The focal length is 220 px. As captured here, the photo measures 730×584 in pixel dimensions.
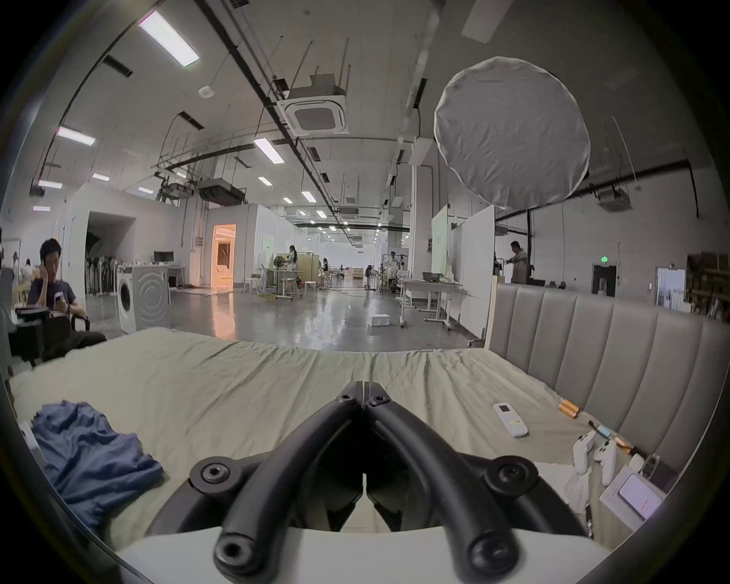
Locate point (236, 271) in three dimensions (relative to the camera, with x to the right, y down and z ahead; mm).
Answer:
(-4374, -716, 6466)

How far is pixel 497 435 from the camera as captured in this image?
387 mm

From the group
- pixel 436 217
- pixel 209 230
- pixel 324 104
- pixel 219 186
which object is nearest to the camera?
pixel 324 104

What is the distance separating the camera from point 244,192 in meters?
6.432

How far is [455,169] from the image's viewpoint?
1031 mm

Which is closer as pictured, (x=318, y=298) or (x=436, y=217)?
(x=436, y=217)

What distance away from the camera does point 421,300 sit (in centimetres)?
560.2

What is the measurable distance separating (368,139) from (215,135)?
15.334ft

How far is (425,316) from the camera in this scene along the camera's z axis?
13.648 feet

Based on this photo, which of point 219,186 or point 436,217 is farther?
point 219,186

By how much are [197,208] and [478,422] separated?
870.7 cm

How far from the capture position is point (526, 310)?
732 millimetres

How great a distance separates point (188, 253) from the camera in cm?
559.3

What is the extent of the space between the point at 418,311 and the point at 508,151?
13.340 feet

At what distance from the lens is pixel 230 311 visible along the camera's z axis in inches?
145.81

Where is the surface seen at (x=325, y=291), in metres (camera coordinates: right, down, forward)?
(-1.262, -0.019, 6.783)

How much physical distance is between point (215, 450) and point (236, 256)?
24.733ft

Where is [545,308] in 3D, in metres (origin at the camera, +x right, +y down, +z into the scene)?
(0.674, 0.061, 0.625)

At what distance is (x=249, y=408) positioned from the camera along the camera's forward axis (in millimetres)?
462

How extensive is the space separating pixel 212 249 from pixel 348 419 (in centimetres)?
829.2

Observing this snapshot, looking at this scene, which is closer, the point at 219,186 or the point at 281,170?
the point at 219,186

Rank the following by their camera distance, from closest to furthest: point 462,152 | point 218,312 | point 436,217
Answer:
1. point 462,152
2. point 218,312
3. point 436,217

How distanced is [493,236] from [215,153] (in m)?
6.206
